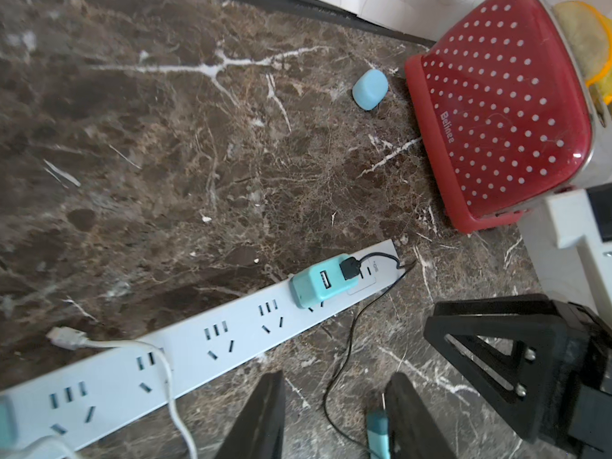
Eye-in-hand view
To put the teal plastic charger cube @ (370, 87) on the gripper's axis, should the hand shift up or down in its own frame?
It's up in the gripper's frame.
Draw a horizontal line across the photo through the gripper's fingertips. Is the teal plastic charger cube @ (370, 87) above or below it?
The teal plastic charger cube @ (370, 87) appears above the gripper's fingertips in the photo.
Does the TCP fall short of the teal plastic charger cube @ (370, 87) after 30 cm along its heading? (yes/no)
yes
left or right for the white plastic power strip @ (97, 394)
Left, judging by the image.
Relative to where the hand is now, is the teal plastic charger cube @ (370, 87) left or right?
Should be right.
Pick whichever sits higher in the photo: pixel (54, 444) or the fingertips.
In the photo, the fingertips appear higher than pixel (54, 444).
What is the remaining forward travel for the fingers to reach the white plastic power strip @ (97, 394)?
0.052 m in the pointing direction.
